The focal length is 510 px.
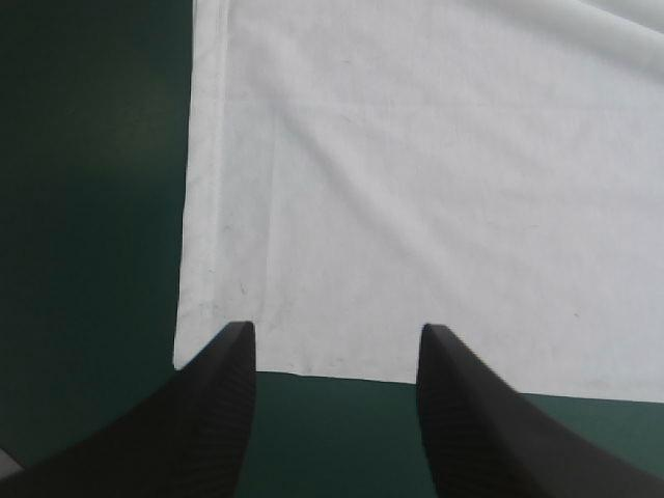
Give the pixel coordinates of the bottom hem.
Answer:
[415, 367]

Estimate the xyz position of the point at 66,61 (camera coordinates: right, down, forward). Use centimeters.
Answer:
(-16.7, -10.3, 32.7)

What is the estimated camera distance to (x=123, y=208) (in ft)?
1.051

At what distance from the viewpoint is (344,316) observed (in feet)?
0.991

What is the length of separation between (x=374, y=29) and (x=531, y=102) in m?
0.098

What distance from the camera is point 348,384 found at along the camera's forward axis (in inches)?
11.82

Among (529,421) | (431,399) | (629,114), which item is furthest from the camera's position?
(629,114)

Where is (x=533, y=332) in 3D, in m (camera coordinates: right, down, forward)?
(0.111, 0.059, 0.283)

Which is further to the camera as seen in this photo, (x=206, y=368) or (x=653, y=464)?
(x=653, y=464)

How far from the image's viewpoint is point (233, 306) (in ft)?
1.023

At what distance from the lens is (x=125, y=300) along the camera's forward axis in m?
0.321

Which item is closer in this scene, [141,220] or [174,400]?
[174,400]

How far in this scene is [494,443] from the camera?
7.3cm

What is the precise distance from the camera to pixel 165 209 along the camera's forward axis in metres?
0.317

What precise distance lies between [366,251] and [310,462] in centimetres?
12.9

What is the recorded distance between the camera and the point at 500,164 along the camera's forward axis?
0.285 metres

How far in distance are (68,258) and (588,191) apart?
0.309 metres

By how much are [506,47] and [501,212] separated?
3.56 inches
